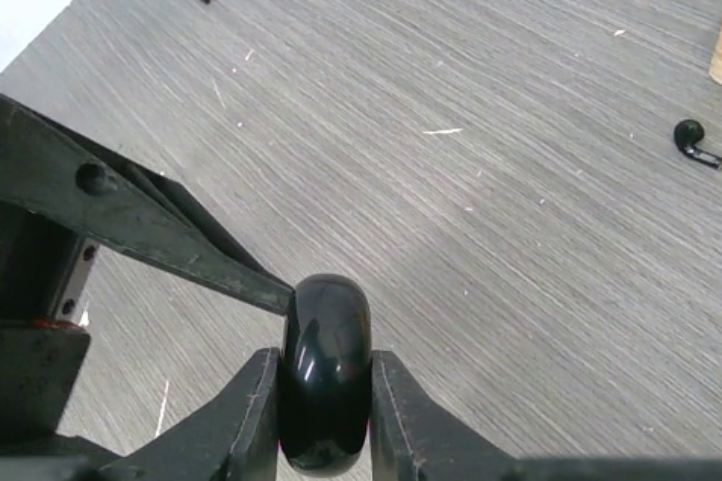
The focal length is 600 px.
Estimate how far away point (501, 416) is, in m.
0.315
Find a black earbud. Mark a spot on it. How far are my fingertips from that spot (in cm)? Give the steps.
Where the fingertips would meet: pixel (325, 362), depth ≈ 14.9 cm
Black earbud: pixel (690, 132), depth ≈ 31.8 cm
Forward = object depth - fingertip depth = 31.8 - 14.9 = 16.9 cm
Right of the fingertips ≈ 19.5 cm
Down from the fingertips ≈ -10.4 cm
Distance = sqrt(forward^2 + right^2 + down^2) = sqrt(16.9^2 + 19.5^2 + (-10.4)^2) = 27.8 cm
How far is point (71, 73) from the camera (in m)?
0.553
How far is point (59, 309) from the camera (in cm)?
19.5
